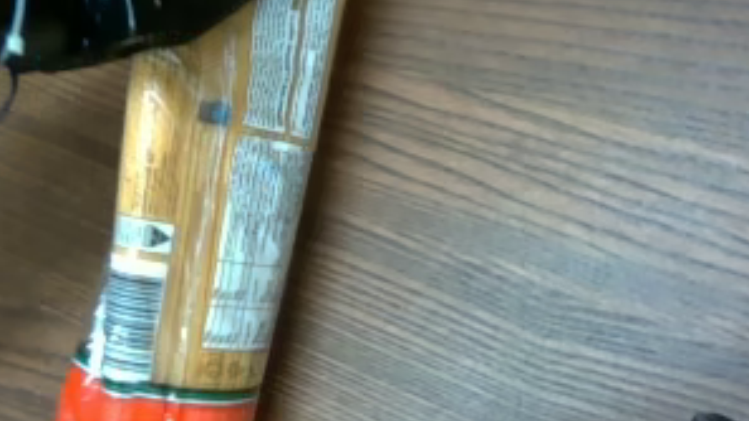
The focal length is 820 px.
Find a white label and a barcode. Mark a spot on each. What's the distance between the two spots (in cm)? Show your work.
White label: pixel (268, 162), depth ~ 31.6 cm
Barcode: pixel (134, 291), depth ~ 30.5 cm
Difference across the image ~ 6.9 cm
Depth difference = 31.6 - 30.5 = 1.1 cm
Straight-line distance = sqrt(difference across the image**2 + depth difference**2) = sqrt(6.9**2 + 1.1**2) = 7.0 cm
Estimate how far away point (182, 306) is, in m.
0.309
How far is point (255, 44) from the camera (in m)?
0.308
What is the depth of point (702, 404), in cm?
30.3
